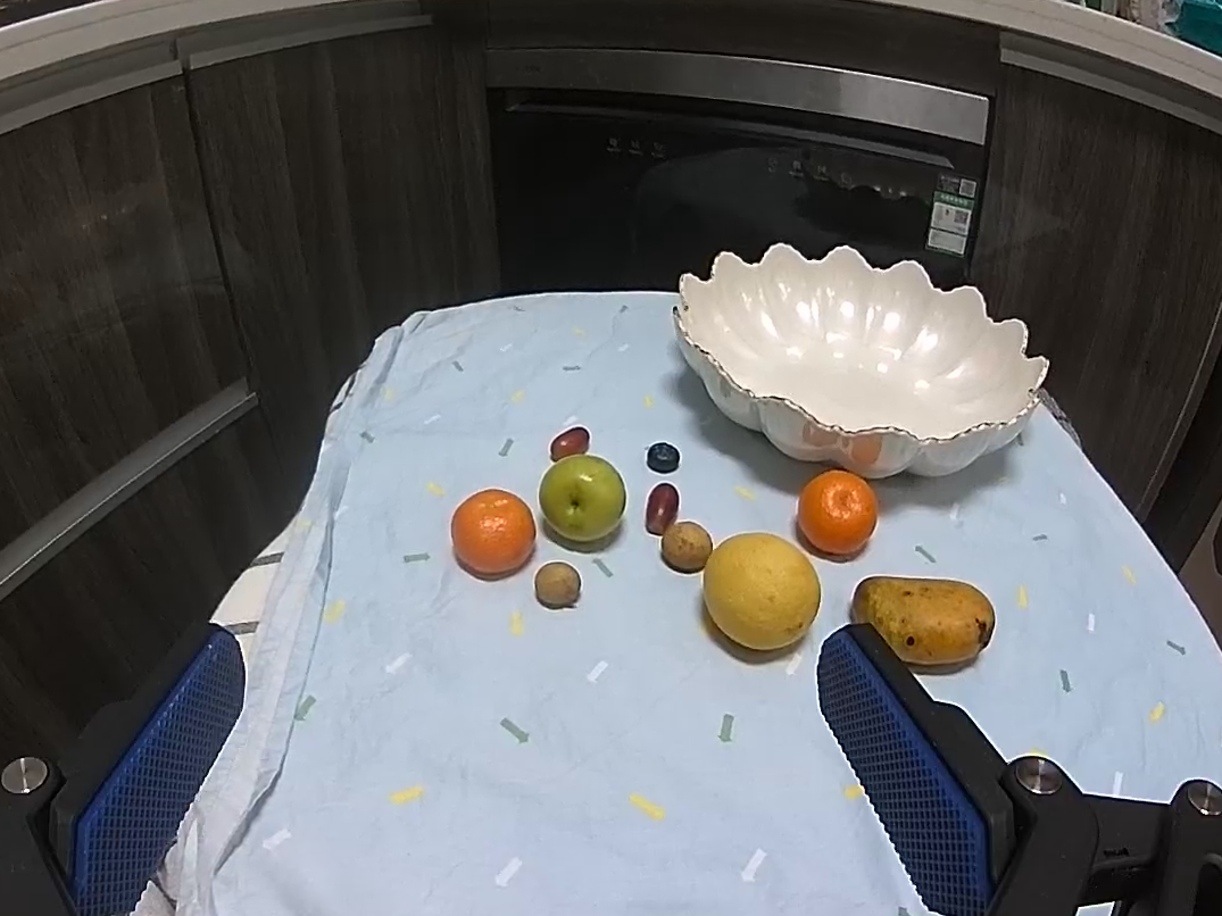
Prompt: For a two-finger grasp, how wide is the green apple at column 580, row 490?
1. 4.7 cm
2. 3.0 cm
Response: 1

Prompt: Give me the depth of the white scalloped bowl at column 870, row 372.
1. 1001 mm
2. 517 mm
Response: 2

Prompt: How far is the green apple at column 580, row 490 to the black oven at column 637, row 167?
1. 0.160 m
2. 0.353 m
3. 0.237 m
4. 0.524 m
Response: 4

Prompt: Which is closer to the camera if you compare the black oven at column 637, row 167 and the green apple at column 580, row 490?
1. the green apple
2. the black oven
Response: 1

